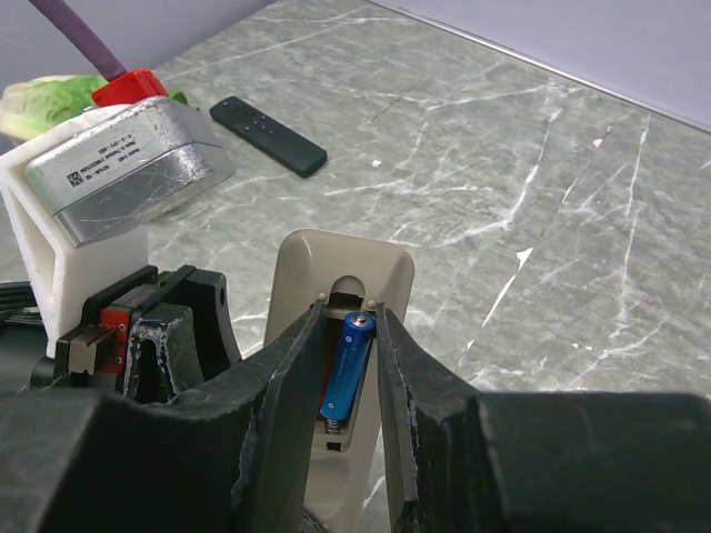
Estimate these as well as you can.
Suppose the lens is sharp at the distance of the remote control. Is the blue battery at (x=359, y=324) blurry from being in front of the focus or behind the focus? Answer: In front of the focus
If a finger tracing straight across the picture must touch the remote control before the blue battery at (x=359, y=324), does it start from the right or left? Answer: Left
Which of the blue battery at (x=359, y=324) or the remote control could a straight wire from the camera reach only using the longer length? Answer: The remote control
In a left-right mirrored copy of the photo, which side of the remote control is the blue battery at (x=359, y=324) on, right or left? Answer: Left
